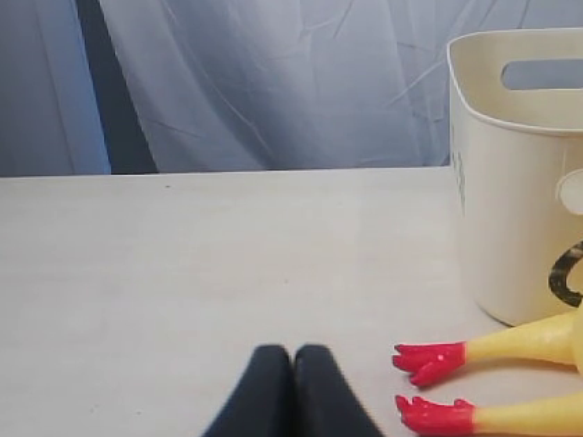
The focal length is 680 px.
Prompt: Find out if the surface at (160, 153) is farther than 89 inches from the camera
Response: no

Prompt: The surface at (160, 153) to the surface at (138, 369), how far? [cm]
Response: 60.0 centimeters

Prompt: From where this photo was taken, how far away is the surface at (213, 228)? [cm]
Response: 58.9 centimeters

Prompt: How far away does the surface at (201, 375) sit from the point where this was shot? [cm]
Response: 42.2 centimeters

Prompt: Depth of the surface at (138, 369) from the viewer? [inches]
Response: 16.9 inches

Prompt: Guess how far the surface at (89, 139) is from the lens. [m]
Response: 1.055 meters

